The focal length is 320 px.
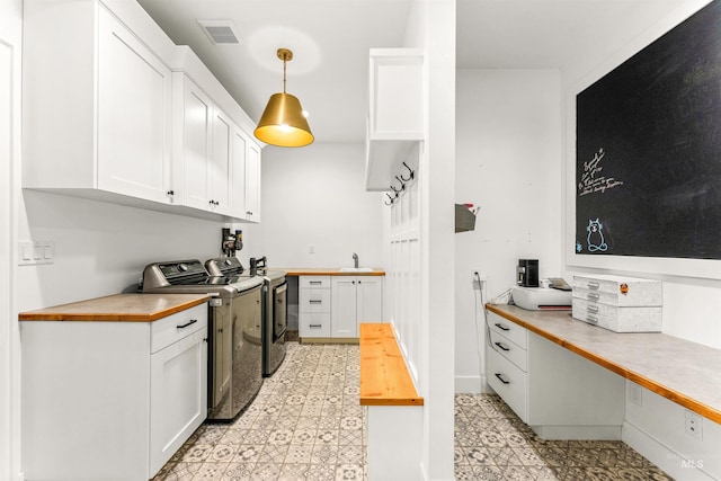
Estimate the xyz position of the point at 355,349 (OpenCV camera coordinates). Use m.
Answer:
(-0.06, 1.30, 3.86)

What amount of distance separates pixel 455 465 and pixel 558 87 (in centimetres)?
289

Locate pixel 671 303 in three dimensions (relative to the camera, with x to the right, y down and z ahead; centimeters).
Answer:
(166, 34, 173)

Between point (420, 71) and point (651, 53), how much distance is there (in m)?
1.41

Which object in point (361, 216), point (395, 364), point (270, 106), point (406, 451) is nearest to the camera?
point (406, 451)

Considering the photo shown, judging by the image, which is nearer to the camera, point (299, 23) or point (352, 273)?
point (299, 23)

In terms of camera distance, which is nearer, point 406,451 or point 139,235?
point 406,451

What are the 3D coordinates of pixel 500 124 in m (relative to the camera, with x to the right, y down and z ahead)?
(1.17, -0.96, 2.70)

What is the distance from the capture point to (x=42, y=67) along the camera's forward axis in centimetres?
156

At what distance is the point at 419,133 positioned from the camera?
4.99ft

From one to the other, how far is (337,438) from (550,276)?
80.8 inches

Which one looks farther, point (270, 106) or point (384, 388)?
point (270, 106)

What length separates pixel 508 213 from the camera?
2.70 meters

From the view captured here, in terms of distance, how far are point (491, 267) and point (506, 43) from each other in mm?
1692

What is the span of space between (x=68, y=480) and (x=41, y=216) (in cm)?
130

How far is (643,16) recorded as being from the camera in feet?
6.18

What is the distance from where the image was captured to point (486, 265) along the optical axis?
2691mm

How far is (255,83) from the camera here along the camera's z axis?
9.82 ft

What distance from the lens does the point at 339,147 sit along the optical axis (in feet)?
15.5

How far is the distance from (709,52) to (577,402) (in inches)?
78.8

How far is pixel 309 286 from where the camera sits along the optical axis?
406cm

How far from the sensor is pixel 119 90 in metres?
1.71

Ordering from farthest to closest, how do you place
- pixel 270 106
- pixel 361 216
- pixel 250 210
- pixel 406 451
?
1. pixel 361 216
2. pixel 250 210
3. pixel 270 106
4. pixel 406 451
